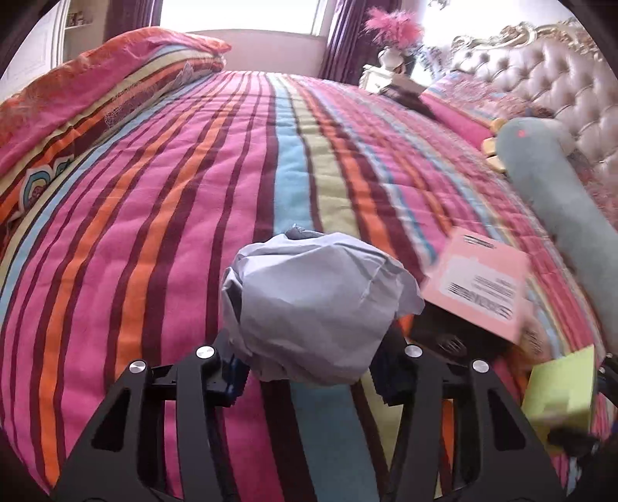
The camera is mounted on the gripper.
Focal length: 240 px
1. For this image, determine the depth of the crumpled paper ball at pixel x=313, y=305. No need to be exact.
7 centimeters
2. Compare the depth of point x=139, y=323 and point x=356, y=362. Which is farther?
point x=139, y=323
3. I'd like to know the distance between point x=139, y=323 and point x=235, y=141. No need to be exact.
23 centimeters
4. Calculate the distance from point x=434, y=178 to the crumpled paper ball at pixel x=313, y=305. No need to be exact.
33 centimeters
